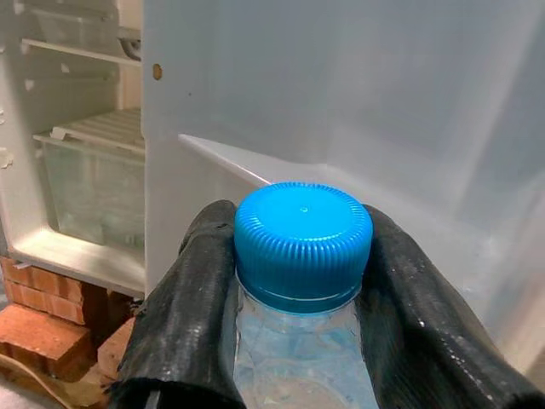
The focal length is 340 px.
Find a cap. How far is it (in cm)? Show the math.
Pixel: (303, 234)
Edges: (235, 245), (370, 250)
Size in the image = √((370 - 235)² + (250 - 245)²) = 135 px
Actual size ≈ 2.8 cm
Distance = focal length × actual size / size in the image = 340 × 2.8 / 135 = 7.1 cm
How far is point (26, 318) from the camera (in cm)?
78.8
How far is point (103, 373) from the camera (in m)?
0.632
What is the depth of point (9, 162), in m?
0.652
